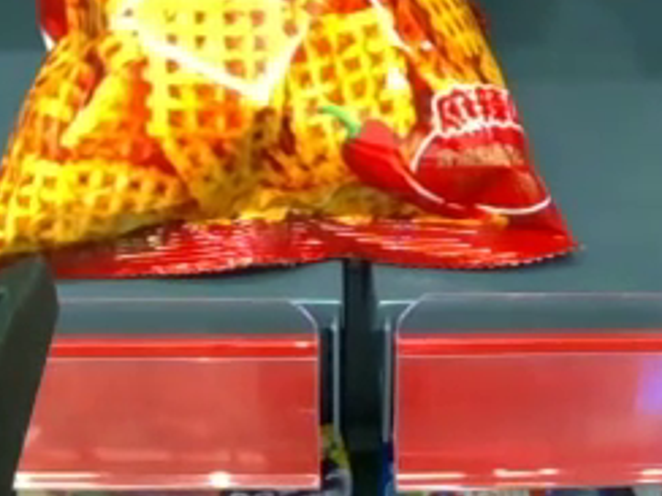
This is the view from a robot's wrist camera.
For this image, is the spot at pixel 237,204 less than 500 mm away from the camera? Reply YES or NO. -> YES
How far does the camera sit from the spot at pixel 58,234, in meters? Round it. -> 0.21 m
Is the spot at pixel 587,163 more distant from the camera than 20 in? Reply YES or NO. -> NO
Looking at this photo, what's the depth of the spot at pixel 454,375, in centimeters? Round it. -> 21 cm
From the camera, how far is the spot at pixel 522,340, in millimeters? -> 213 mm
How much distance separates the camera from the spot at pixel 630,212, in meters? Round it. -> 0.25 m
